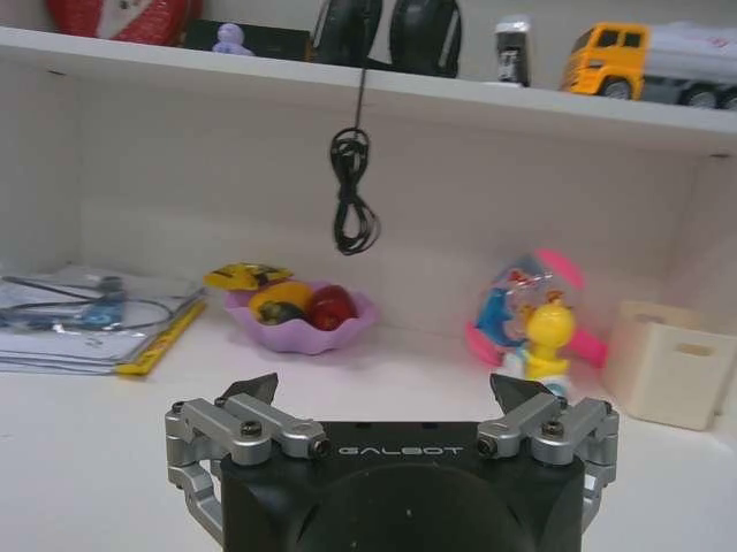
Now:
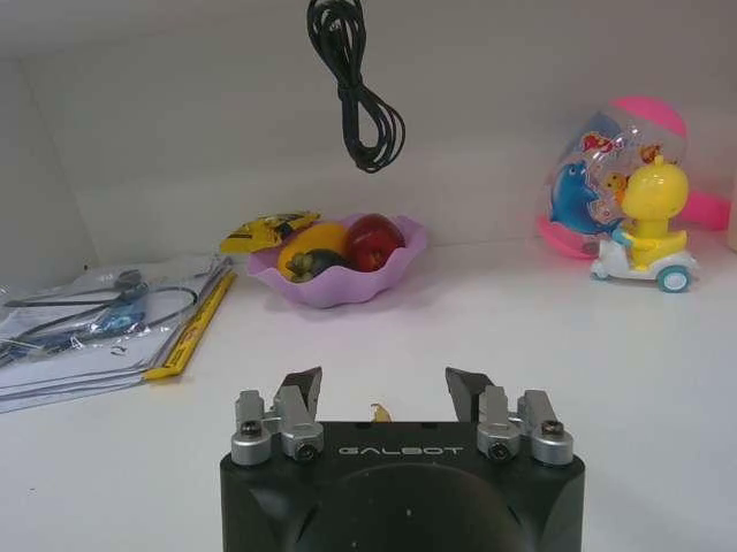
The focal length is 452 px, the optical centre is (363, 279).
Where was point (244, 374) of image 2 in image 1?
[201, 387]
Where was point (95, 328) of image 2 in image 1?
[76, 318]
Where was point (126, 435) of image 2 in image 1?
[92, 411]
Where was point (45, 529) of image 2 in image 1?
[16, 467]
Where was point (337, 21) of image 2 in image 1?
[351, 151]
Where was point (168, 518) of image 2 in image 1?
[123, 478]
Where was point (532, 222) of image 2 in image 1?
[463, 325]
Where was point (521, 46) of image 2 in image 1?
[482, 190]
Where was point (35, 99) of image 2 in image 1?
[79, 113]
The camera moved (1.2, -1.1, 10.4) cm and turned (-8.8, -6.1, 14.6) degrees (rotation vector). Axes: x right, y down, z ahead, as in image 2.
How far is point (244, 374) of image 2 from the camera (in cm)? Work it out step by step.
Same point in image 1: (201, 387)
Lens distortion: small
Corrected for the turn = (201, 387) rotated by (8.8, 6.1, -14.6) degrees = (279, 343)
Parallax in x = 279 - 244 = 35 px
Pixels from centre = 279 - 363 = -84 px
Depth = (focal length * move right - pixels from centre * move ahead) / parallax = (452 * 1.2 - (-84) * 10.4) / 35 = (542.4 - (-873.6)) / 35 = 1416 / 35 = 40.5 cm
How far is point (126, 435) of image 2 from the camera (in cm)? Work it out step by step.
Same point in image 1: (92, 411)
Lens distortion: small
Corrected for the turn = (92, 411) rotated by (8.8, 6.1, -14.6) degrees = (192, 386)
Parallax in x = 192 - 126 = 66 px
Pixels from centre = 192 - 363 = -171 px
Depth = (focal length * move right - pixels from centre * move ahead) / parallax = (452 * 1.2 - (-171) * 10.4) / 66 = (542.4 - (-1778.4)) / 66 = 2320.8 / 66 = 35.2 cm
